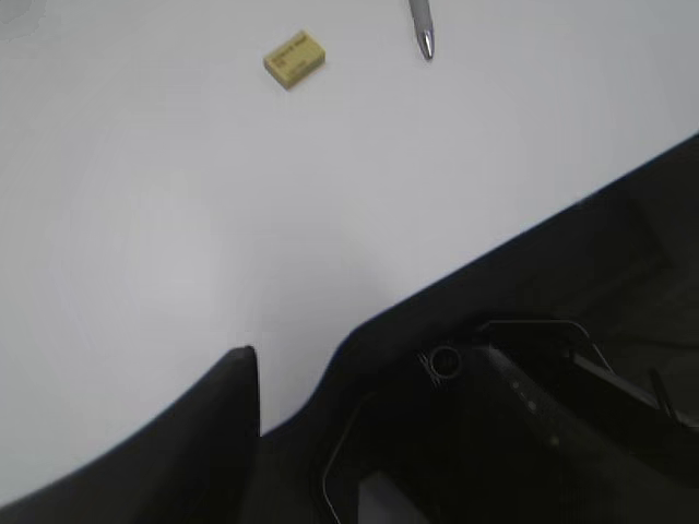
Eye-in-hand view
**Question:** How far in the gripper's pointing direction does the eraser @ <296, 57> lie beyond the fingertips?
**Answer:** around 0.241 meters

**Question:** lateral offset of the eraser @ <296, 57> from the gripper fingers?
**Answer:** left: 0.036 meters

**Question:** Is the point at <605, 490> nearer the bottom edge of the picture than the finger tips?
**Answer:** yes

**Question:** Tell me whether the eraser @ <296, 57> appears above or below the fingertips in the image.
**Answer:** above

